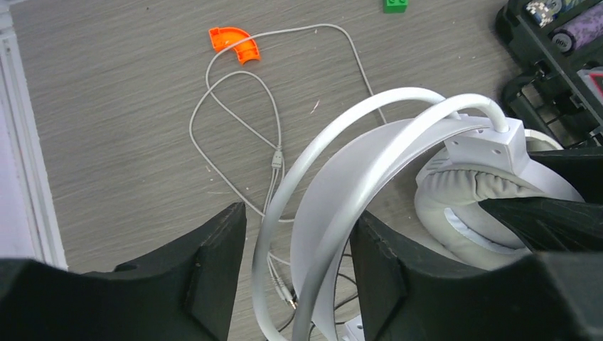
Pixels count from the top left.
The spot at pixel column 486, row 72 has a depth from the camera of 46.6 cm.
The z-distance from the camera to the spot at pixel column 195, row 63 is 48.2 cm.
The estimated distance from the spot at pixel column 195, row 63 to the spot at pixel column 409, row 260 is 48.9 cm.
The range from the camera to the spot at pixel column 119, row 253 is 45.2 cm.
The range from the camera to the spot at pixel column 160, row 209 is 45.7 cm.
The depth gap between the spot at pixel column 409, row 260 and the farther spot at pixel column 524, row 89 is 36.9 cm.
